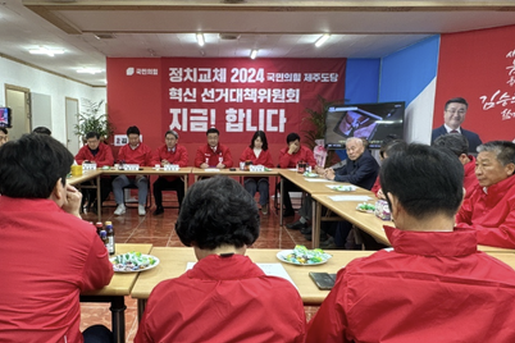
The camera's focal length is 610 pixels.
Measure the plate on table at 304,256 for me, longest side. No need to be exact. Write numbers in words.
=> twenty-four centimetres
